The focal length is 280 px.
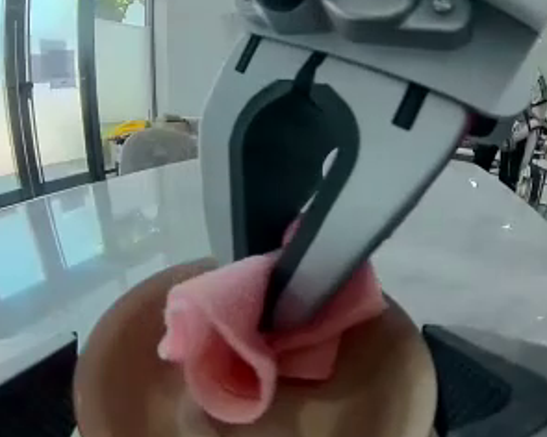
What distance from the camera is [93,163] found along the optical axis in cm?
302.4

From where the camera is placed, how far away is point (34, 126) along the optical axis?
7.536 ft

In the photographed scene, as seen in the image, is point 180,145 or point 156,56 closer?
point 180,145

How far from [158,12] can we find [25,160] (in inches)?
106.55

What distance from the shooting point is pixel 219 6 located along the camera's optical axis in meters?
4.030

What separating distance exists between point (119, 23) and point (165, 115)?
1420 mm

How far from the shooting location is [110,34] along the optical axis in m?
2.793

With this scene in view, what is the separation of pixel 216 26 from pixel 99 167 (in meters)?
3.105

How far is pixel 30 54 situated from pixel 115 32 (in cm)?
120.0

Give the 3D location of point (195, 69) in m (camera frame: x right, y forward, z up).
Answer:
(-1.225, 3.978, 2.374)

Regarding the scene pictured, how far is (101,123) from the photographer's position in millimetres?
3028

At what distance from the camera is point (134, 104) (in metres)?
3.421

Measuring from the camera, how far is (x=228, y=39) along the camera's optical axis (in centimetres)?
449.5

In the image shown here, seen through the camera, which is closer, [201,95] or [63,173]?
[63,173]

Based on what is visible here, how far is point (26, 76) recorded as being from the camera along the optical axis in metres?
2.074

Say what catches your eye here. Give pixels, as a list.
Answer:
- pink cloth [247,352]

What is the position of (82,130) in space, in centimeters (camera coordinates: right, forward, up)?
(-229.0, 283.4, 104.2)
